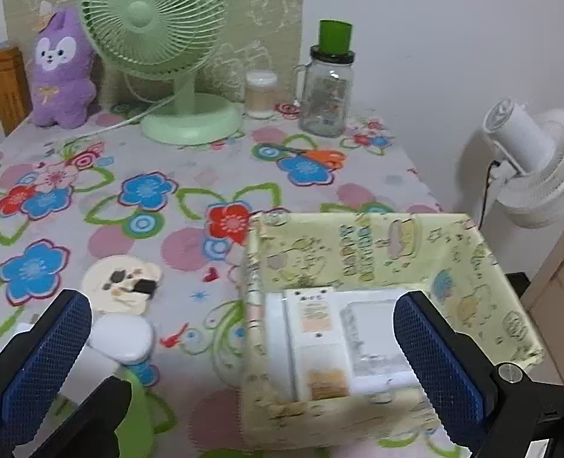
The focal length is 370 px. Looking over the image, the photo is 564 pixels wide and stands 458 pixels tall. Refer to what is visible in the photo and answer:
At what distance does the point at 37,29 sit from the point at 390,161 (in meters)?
0.699

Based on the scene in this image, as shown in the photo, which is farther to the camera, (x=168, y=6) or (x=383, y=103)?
(x=383, y=103)

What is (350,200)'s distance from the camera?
0.466 m

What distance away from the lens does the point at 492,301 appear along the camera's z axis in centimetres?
25.0

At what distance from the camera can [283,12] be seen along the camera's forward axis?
1.900 feet

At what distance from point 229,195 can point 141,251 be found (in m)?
0.137

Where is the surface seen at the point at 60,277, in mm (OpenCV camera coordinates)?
(-223, 55, 323)

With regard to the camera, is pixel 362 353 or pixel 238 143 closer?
pixel 362 353

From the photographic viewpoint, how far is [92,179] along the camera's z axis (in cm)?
45.1

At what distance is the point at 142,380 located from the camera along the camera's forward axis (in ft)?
0.860

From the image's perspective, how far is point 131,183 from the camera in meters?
0.453

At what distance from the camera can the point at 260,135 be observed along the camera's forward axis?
0.578 meters

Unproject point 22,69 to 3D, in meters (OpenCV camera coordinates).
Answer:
(-0.518, -0.313, 0.548)

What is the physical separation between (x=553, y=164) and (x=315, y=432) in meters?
0.727

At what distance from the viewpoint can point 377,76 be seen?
68.3cm

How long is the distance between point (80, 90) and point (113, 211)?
287 millimetres

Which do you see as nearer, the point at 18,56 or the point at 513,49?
the point at 18,56
